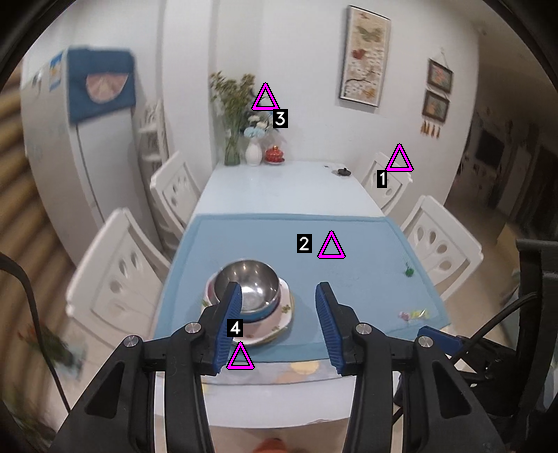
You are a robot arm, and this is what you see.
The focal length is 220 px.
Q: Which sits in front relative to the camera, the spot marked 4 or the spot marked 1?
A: The spot marked 4.
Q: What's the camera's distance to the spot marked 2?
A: About 61.5 cm.
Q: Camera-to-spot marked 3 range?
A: About 94.2 cm.
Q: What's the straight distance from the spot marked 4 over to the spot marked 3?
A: About 110.7 cm.
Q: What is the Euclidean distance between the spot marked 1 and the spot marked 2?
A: About 101.0 cm.
